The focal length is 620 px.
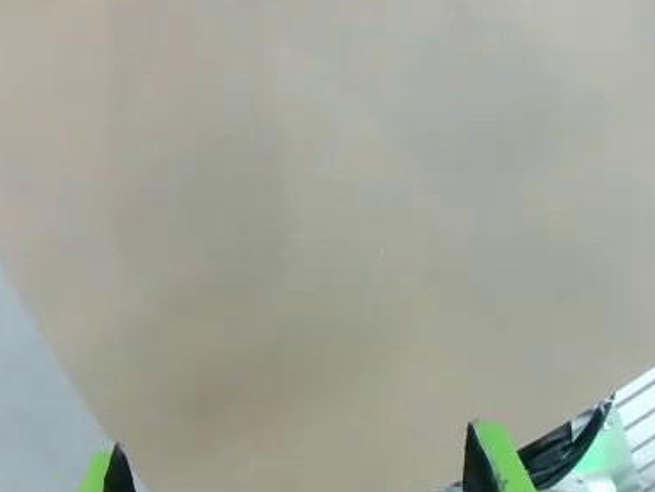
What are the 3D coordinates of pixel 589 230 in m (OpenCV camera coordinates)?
(0.146, -0.008, 0.323)

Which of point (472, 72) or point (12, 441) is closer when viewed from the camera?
point (472, 72)

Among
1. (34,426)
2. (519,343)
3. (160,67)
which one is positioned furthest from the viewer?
(34,426)

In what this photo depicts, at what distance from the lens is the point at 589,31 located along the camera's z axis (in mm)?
301

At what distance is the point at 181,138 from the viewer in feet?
0.987

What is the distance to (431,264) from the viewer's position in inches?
12.66

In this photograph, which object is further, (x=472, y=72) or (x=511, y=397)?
(x=511, y=397)

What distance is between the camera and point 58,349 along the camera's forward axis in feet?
1.052

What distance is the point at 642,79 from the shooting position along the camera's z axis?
30.8 centimetres

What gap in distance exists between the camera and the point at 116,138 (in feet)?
0.979

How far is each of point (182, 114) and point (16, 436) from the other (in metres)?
1.253

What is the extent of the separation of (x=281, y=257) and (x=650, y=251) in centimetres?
21.3

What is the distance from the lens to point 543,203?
31.8 centimetres

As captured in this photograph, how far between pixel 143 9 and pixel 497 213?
211mm

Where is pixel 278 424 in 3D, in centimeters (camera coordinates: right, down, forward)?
(-2.7, 10.0, 33.5)

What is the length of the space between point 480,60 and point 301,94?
9.4cm

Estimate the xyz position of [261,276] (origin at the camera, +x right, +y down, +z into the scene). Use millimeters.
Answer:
(-34, 16, 317)

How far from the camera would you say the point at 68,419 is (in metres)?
1.246

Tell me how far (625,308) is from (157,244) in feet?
0.876

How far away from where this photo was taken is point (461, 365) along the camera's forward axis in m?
0.334

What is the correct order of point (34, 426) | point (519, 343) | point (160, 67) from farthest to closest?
point (34, 426) > point (519, 343) > point (160, 67)

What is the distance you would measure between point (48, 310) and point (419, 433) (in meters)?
0.220

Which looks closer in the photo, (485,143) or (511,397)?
(485,143)
